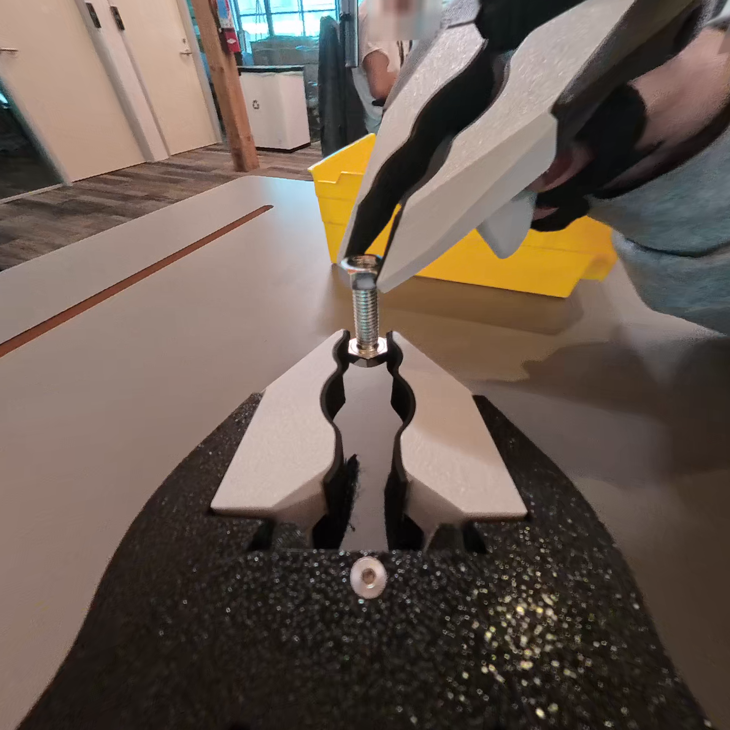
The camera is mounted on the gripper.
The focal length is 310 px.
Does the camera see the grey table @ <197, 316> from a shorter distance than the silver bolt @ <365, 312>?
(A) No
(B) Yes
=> A
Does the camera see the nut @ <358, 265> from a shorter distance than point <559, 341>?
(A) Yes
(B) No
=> A
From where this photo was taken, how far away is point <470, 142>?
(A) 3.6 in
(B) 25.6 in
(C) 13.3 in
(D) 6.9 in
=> A
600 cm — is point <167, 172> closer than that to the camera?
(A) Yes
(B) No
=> A
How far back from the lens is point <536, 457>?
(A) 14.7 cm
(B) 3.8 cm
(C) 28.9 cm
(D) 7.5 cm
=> D
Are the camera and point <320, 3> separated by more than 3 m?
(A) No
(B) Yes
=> B
